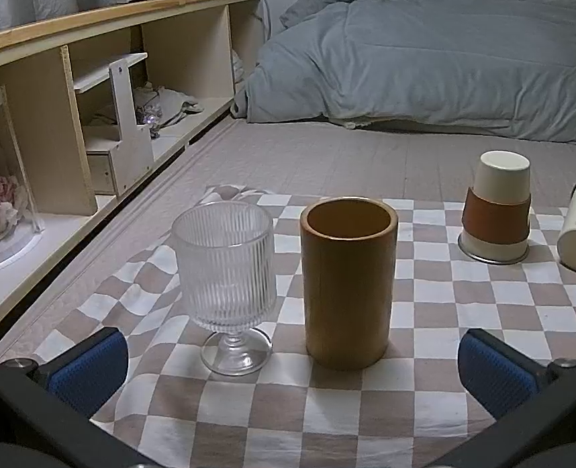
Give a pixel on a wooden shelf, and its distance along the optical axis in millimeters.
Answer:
(25, 40), 495 millimeters

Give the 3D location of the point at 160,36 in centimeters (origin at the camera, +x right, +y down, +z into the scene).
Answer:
(-34.0, -52.1, 123.1)

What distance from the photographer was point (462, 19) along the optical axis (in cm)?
117.6

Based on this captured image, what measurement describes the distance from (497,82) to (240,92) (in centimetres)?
61.6

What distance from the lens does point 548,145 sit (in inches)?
41.78

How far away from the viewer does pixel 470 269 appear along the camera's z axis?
0.499 metres

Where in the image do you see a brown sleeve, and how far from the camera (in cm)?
[495,209], 49.0 cm

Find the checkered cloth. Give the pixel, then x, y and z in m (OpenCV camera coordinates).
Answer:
[428, 342], at (0.118, 0.093, 0.407)

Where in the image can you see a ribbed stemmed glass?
[225, 275]

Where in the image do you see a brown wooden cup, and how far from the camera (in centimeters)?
(348, 278), 34.7 centimeters

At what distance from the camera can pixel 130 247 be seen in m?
0.650

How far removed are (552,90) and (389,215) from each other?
954 millimetres

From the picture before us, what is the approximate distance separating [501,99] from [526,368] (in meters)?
1.125

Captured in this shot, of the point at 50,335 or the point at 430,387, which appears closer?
the point at 430,387

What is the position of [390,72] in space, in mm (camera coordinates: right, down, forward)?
(238, -376, 1110)

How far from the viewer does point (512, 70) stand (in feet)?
3.534

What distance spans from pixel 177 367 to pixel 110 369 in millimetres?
280

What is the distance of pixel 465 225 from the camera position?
0.530 m

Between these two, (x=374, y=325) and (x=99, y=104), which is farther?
(x=99, y=104)

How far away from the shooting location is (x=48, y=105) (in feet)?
2.013

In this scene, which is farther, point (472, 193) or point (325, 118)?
point (325, 118)

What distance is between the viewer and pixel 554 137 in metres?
1.067

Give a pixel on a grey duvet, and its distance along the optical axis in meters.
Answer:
[528, 68], 1.072 meters
